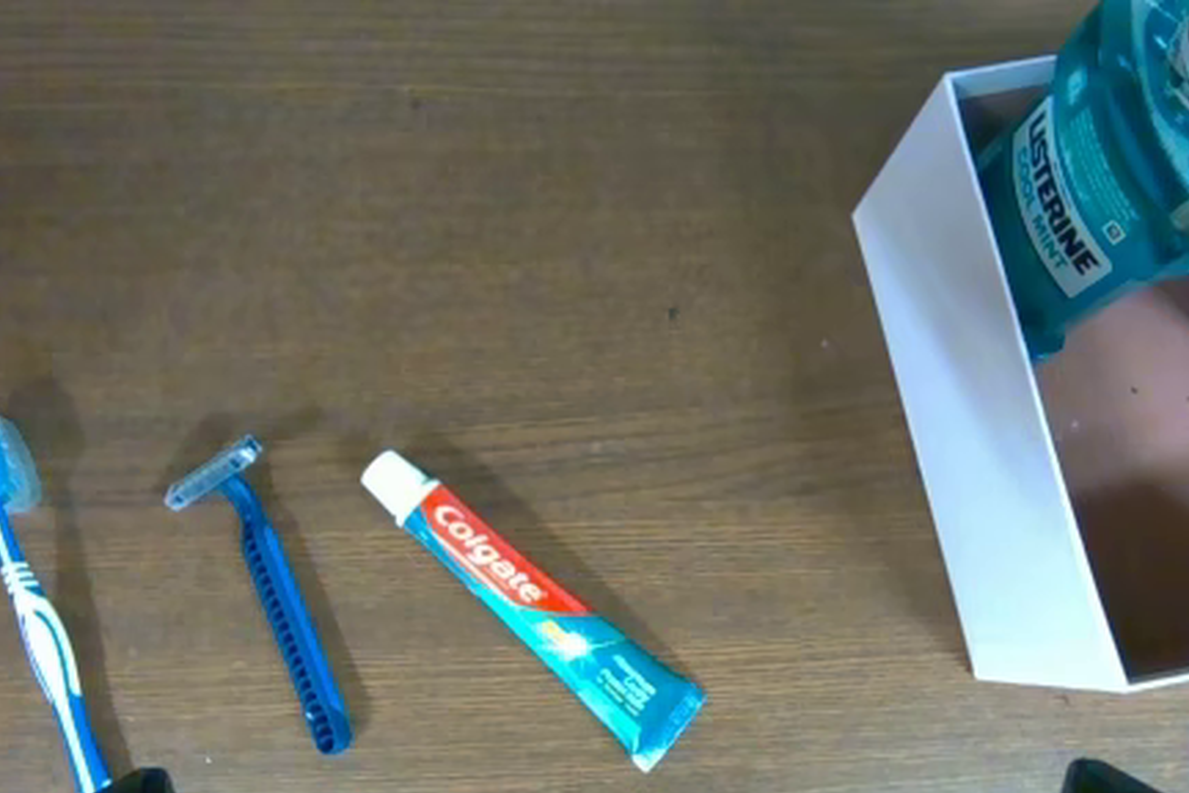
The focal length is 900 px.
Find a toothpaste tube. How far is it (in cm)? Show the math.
Position in the image: (634, 692)
Endpoints: (393, 451), (678, 736)
Size in pixels = √((678 − 393)² + (736 − 451)²) = 403 px
Physical size ≈ 14.2 cm
Distance = focal length × physical size ÷ size in pixels = 900 × 14.2 ÷ 403 = 31.7 cm
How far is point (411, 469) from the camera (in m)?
0.316
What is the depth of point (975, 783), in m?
0.327
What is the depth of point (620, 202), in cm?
35.7
